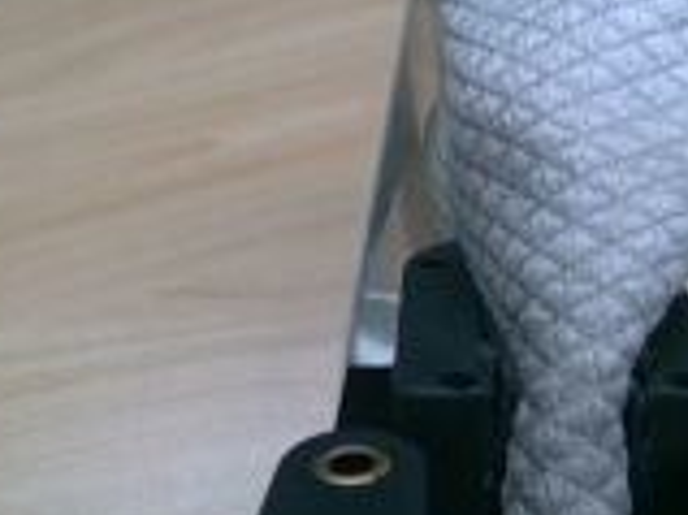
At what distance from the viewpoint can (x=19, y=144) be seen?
347 mm

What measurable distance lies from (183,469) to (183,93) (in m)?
0.15

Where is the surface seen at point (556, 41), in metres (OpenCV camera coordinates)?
(0.021, -0.021, 0.090)

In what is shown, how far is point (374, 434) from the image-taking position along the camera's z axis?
0.253 feet

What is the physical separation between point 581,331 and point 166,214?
0.825 feet

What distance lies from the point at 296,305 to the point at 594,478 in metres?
0.22

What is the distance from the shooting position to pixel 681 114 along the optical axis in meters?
0.09

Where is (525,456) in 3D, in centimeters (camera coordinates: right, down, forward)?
(1.7, 1.8, 8.4)

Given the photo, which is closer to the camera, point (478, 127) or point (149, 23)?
point (478, 127)

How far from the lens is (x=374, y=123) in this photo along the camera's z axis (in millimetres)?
334

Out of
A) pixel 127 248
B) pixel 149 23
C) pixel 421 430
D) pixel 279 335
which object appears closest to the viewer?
pixel 421 430

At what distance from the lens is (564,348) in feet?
0.28

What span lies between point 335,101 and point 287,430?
12.7 cm

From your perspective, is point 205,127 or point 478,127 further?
point 205,127

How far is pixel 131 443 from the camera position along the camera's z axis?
277 millimetres

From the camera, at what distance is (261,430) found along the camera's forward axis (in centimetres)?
27.4

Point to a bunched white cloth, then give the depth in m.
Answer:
[616, 71], 0.088 m

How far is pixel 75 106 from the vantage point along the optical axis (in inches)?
13.97
